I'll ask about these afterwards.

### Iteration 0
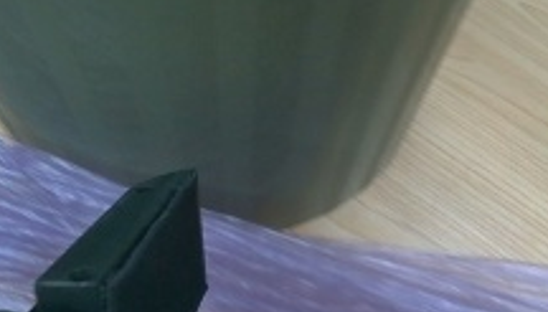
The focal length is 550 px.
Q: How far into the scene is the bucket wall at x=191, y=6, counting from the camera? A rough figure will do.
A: 112 mm
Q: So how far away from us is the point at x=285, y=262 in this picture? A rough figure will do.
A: 186 mm
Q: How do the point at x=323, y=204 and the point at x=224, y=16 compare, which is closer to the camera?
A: the point at x=224, y=16
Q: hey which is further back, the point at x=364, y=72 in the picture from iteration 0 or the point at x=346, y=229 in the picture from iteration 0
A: the point at x=346, y=229 in the picture from iteration 0
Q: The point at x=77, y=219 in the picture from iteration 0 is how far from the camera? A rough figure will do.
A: 194 mm

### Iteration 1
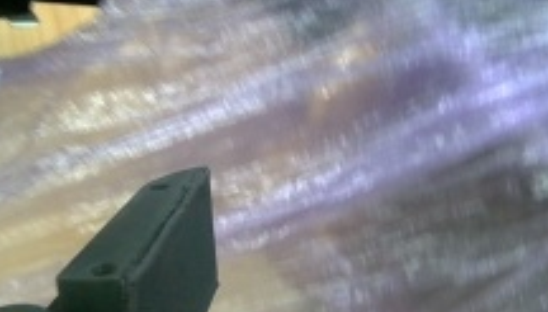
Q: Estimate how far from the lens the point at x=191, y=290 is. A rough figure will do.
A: 89 mm
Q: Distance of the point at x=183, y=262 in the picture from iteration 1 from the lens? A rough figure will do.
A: 86 mm
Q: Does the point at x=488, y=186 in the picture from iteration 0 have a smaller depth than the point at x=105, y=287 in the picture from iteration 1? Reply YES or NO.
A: NO
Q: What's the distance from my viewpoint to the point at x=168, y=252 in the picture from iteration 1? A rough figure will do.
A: 79 mm
